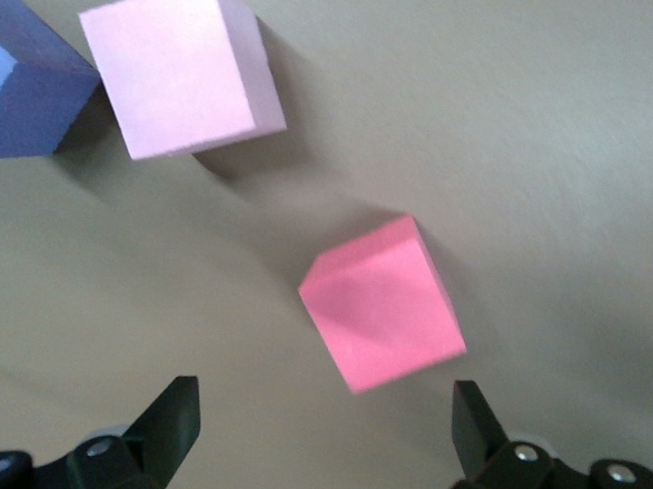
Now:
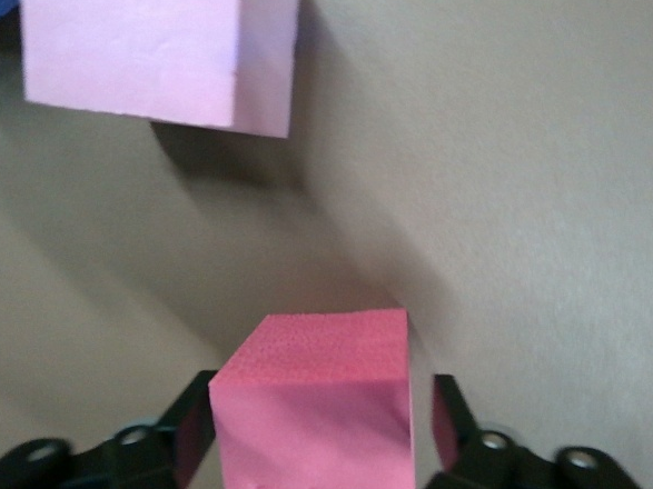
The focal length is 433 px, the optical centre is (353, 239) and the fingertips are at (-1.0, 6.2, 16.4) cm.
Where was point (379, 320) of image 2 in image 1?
[394, 226]
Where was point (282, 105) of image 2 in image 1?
[276, 106]
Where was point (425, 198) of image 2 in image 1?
[394, 133]
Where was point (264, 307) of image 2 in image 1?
[313, 249]
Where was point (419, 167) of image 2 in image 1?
[383, 113]
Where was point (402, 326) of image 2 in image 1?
[411, 223]
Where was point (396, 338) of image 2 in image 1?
[409, 229]
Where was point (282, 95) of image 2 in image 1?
[273, 99]
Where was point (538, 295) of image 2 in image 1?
[498, 168]
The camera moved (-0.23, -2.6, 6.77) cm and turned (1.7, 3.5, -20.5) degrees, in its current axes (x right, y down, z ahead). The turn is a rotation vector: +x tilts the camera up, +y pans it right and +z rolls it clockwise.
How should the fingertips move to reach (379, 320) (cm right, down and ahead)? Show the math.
Match in image 1: (394, 226)
Lens distortion: small
Without the rotation = (394, 226) rotated by (-1.7, -3.5, 20.5) degrees = (368, 249)
Parallax in y = 249 - 320 = -71 px
Pixels from centre = 249 - 239 = 10 px
Depth = (focal length * move down - pixels from centre * move ahead) / parallax = (433 * (-2.6) - 10 * 6.77) / (-71) = (-1125.8 - 67.7) / (-71) = -1193.5 / (-71) = 16.8 cm
Right of the camera = (x - centre x) * depth / focal length = (379 - 353) * 16.8 / 433 = 1.0 cm
Down from the camera = (y - centre y) * depth / focal length = (320 - 239) * 16.8 / 433 = 3.1 cm
Offset = (right, down, depth) - fingertips = (1.0, 3.1, 16.8) - (-1.0, 6.2, 16.4) = (2.0, -3.1, 0.4) cm
Between the fingers? no
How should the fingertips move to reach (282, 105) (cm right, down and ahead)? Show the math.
Match in image 1: (276, 106)
Lens distortion: small, but the parallax is too slight for a reliable depth
Estimated depth ≈ 15.7 cm
Right of the camera = (x - centre x) * depth / focal length = (282 - 353) * 15.7 / 433 = -2.6 cm
Down from the camera = (y - centre y) * depth / focal length = (105 - 239) * 15.7 / 433 = -4.9 cm
Offset = (right, down, depth) - fingertips = (-2.6, -4.9, 15.7) - (-1.0, 6.2, 16.4) = (-1.6, -11.1, -0.7) cm
Between the fingers? no
